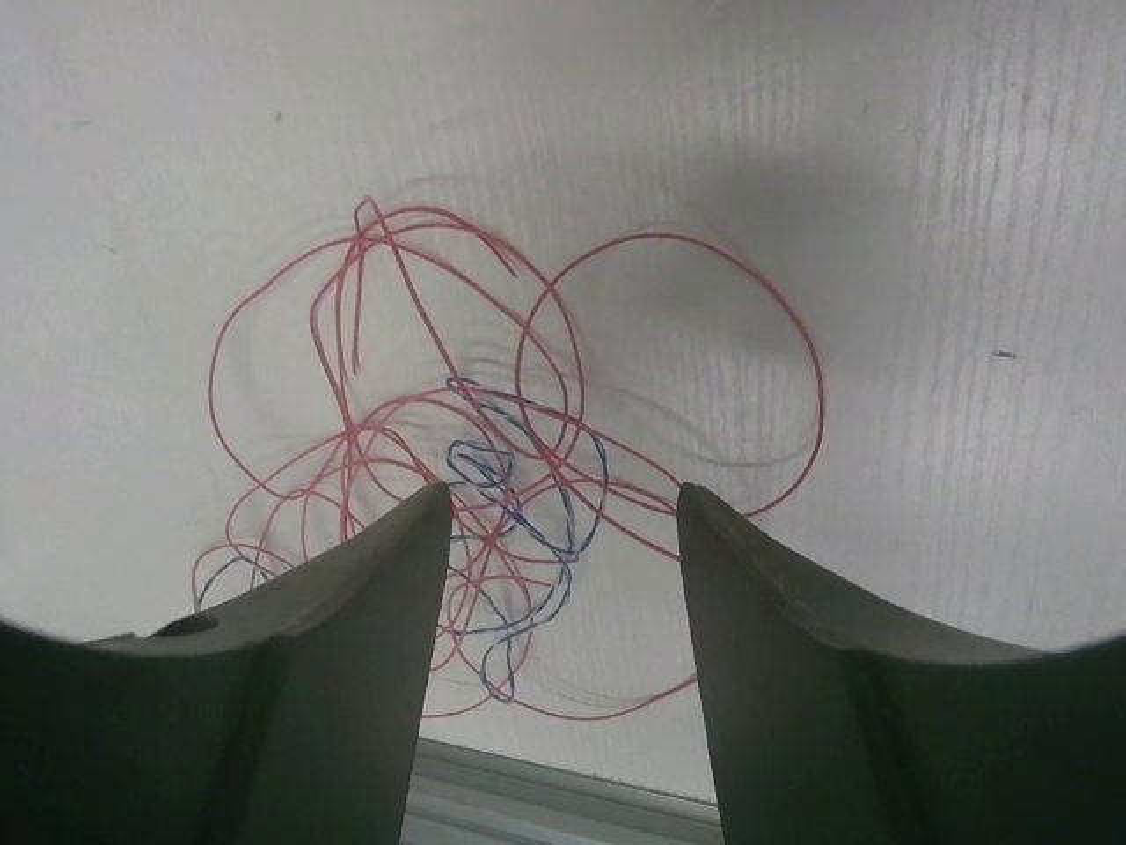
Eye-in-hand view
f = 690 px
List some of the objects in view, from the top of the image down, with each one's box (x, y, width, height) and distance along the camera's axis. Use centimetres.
- red wire: [192, 197, 633, 483], 28.6 cm
- blue wire: [197, 378, 412, 326], 23.4 cm

